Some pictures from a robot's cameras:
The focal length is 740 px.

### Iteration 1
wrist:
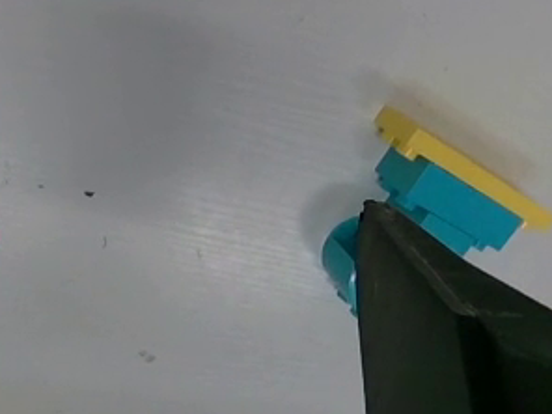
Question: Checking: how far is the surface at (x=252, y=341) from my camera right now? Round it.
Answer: In this image, the depth of the surface at (x=252, y=341) is roughly 0.38 meters.

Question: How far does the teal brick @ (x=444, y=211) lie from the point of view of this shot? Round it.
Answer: Relative to the camera, the teal brick @ (x=444, y=211) sits at a depth of 0.35 meters.


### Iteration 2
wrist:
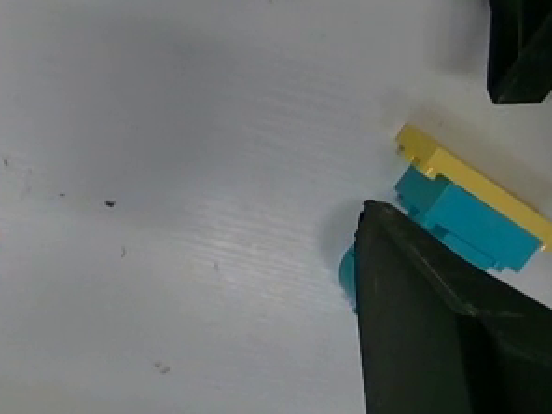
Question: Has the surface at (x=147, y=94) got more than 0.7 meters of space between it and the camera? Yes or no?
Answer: No.

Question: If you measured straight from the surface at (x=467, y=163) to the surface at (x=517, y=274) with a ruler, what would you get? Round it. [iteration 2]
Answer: Measured in 3D, the distance from the surface at (x=467, y=163) to the surface at (x=517, y=274) is 0.08 meters.

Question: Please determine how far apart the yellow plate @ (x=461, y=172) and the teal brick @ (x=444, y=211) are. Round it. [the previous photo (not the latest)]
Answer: The real-world distance between the yellow plate @ (x=461, y=172) and the teal brick @ (x=444, y=211) is approximately 0.02 meters.

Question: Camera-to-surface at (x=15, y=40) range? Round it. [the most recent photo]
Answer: The surface at (x=15, y=40) sits 0.28 meters from the camera.

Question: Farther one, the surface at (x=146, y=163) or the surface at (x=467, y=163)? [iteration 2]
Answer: As for the surface at (x=146, y=163) and the surface at (x=467, y=163), the farther away is the surface at (x=467, y=163).

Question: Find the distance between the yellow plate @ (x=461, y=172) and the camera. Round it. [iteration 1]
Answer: As far as I can tell, the yellow plate @ (x=461, y=172) is 0.34 meters from the camera.

